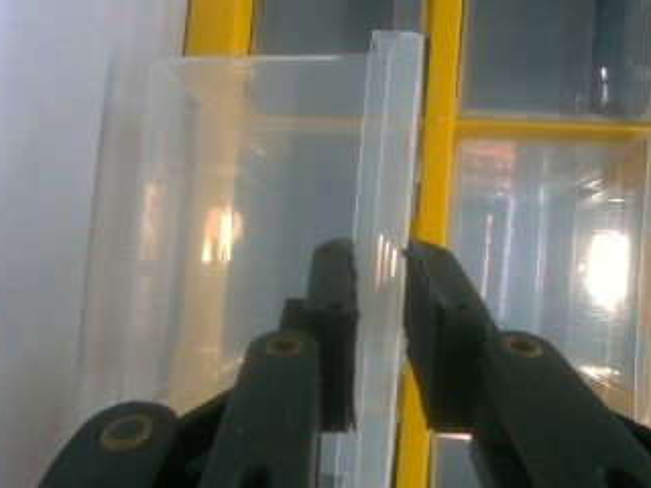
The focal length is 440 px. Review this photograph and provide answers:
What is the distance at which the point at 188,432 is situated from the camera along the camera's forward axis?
6.2 cm

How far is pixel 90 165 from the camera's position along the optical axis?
149 mm

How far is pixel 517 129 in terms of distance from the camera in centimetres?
18.1

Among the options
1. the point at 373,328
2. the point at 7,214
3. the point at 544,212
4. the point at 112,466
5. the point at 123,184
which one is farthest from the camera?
the point at 544,212

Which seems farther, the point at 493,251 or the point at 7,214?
the point at 493,251

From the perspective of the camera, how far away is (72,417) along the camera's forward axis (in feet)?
0.491

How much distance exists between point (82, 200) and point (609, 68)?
207mm

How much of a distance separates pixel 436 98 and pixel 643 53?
8.0 centimetres

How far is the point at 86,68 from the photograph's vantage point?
144 mm

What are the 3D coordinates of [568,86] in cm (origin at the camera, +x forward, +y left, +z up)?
(18.1, -10.2, 6.6)

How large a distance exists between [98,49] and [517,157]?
0.164 m

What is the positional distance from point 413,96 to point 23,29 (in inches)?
4.27

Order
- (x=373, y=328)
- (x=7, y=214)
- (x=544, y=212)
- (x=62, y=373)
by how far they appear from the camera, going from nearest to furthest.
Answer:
1. (x=373, y=328)
2. (x=7, y=214)
3. (x=62, y=373)
4. (x=544, y=212)

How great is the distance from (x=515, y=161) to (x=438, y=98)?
0.140 ft

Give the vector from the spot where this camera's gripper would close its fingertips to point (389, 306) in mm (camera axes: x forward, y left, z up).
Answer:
(-21, -1, -6)

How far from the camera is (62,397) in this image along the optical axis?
0.144m

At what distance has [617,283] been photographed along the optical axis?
172 millimetres

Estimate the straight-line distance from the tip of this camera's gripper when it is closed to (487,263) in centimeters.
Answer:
9.8

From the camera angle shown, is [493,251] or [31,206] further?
[493,251]

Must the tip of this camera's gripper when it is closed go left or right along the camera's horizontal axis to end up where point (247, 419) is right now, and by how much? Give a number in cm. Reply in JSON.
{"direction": "left", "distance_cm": 2.2}

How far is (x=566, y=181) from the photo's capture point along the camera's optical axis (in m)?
0.184

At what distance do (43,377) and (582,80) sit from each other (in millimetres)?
226

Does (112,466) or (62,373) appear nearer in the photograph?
(112,466)

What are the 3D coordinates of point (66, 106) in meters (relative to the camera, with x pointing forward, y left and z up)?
(0.138, 0.080, 0.042)

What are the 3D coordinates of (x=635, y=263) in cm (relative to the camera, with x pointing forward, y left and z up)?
(16.5, -12.0, -0.7)

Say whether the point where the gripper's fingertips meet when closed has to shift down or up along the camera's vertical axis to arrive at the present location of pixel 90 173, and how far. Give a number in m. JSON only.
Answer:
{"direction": "up", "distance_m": 0.030}

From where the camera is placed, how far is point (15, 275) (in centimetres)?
12.5
